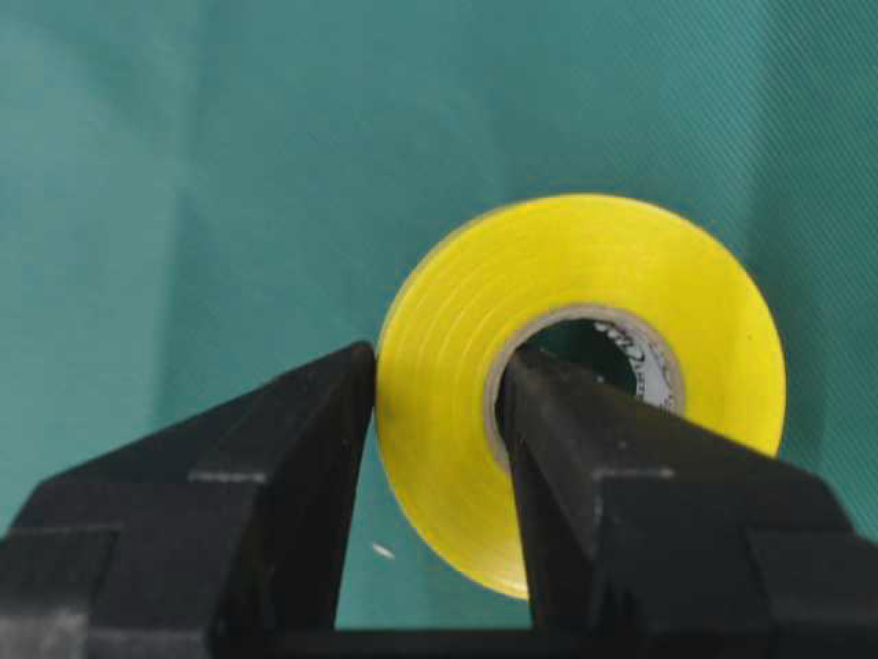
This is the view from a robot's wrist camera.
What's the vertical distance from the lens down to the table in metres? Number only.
0.183
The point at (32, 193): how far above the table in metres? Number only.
0.000
